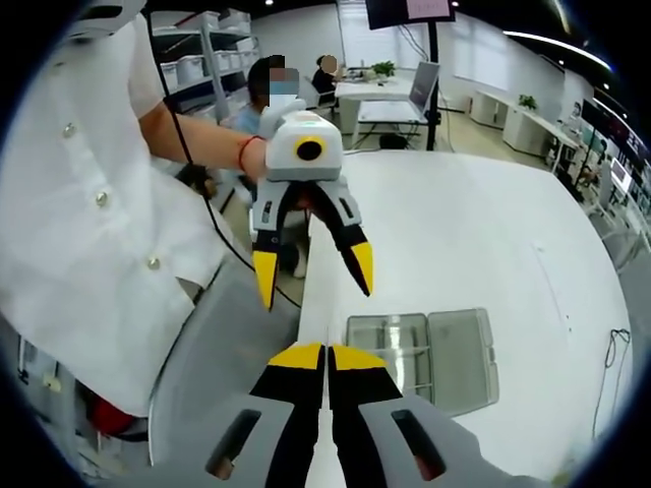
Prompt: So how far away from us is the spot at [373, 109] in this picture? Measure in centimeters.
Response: 75.2 cm.

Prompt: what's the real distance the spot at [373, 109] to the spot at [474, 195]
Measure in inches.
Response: 21.7 in.

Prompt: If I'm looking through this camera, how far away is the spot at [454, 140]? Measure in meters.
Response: 2.395 m.

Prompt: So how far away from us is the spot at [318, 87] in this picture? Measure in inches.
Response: 101.5 in.

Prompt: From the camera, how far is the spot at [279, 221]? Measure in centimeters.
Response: 19.8 cm.

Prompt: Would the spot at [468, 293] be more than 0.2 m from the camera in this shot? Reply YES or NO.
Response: YES.

